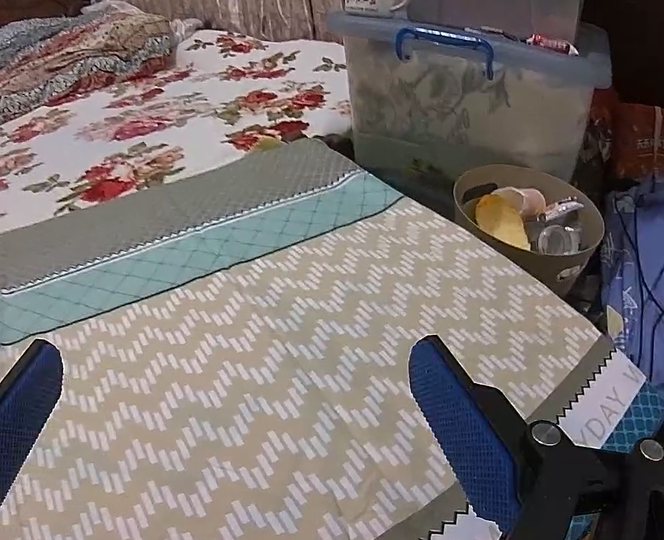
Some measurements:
Seen from the camera, the patterned cloth at 179,387 lies at a depth of 30.1 cm.
The distance of the patterned cloth at 179,387 from the point at 1,76 is about 168.1 cm.
The point at 520,6 is at a depth of 53.0 cm.
The point at 516,214 appears at a camera distance of 50.3 cm.
Seen from the camera, the point at 129,448 lies at a depth of 25.5 cm.
The point at 172,331 has a depth from the camera of 34.7 cm.
The camera is separated from the point at 1,76 by 120.7 cm.
In camera coordinates, the point at 343,329 has a depth of 35.9 cm.
